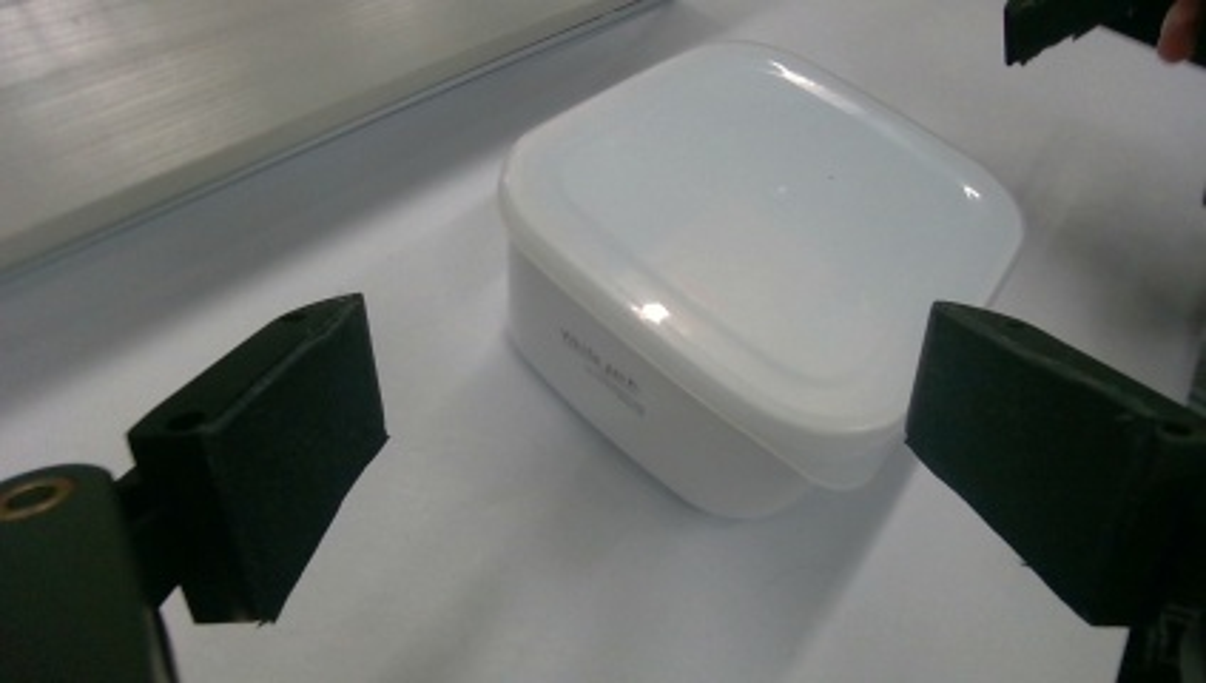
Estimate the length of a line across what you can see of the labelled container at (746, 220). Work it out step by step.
Physical span ~ 12.6 cm
Opposite edges: (618, 441), (839, 79)
Span in pixels = sqrt((839 - 618)**2 + (441 - 79)**2) = 424 px
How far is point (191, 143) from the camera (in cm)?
20.4
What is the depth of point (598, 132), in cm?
16.2
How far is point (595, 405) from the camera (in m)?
0.176
